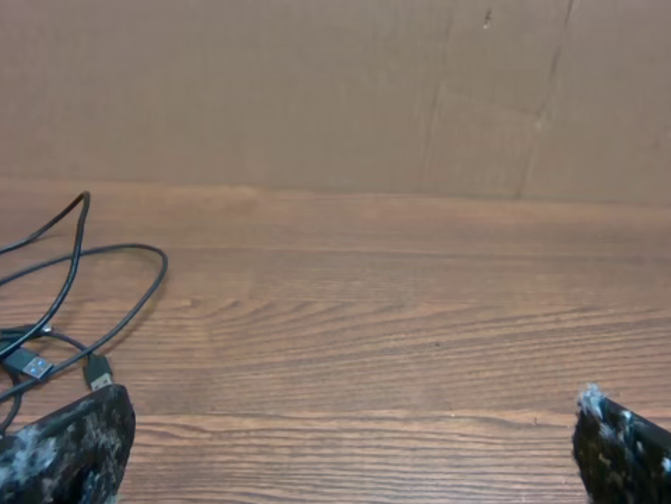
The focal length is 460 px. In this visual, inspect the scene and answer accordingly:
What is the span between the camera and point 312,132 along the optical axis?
0.577 metres

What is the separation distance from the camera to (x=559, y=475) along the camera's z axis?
26.5cm

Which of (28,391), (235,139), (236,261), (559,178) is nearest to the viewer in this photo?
(28,391)

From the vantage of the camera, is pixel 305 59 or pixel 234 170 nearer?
pixel 305 59

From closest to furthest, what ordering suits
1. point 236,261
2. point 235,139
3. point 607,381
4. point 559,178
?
point 607,381 → point 236,261 → point 235,139 → point 559,178

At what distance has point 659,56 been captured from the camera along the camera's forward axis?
1.789ft

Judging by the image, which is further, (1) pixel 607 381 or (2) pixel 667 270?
(2) pixel 667 270

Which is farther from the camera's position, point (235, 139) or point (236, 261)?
point (235, 139)

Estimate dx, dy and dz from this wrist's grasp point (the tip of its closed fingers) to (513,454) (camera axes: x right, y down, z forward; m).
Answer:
(0.107, 0.093, 0.182)

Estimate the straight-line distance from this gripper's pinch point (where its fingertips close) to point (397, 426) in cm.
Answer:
21.6

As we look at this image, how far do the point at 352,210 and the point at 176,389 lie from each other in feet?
1.054

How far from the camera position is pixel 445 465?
0.269 meters

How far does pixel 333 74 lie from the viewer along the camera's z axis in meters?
0.545

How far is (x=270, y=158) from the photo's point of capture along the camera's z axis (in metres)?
0.592

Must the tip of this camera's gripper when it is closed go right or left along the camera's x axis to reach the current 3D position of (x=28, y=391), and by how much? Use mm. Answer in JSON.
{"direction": "left", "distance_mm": 203}

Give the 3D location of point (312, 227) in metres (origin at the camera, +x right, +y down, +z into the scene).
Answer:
(-0.026, -0.028, 0.520)

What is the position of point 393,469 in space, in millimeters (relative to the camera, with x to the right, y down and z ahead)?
(34, 128, 266)

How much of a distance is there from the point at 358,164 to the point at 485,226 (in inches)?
7.16

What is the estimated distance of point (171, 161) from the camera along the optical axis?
1.932ft

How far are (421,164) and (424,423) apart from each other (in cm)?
38.8

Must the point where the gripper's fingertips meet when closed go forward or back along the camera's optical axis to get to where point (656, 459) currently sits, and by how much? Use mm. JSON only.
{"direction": "back", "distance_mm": 28}

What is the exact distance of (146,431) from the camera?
0.281 metres

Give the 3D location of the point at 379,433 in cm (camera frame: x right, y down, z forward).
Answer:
(2.8, 11.5, 28.6)

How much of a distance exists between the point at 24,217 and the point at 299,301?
33.1 centimetres

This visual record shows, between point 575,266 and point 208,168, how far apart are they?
0.455m

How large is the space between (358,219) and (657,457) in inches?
19.04

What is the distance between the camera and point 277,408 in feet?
0.987
